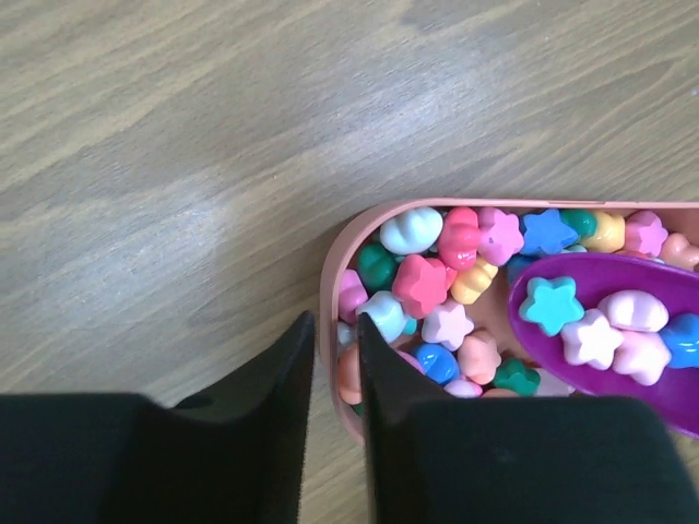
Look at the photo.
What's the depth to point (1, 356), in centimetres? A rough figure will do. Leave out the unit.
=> 17
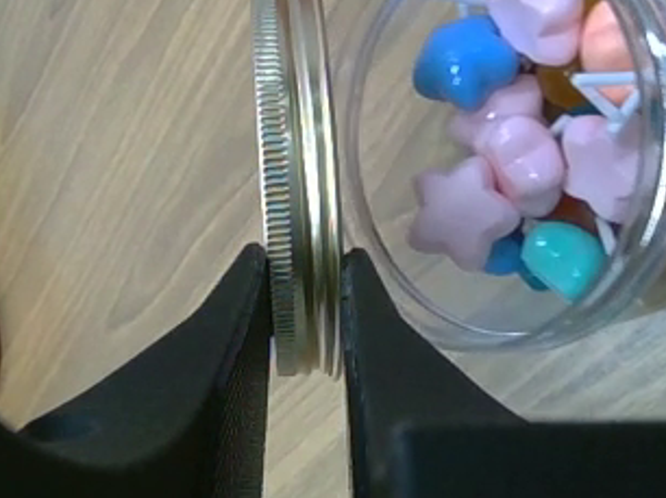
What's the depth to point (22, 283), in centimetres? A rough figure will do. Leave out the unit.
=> 47
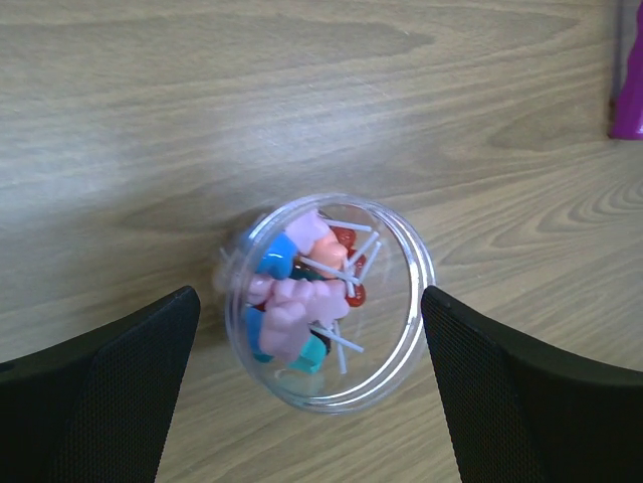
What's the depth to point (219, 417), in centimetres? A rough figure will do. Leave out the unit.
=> 19
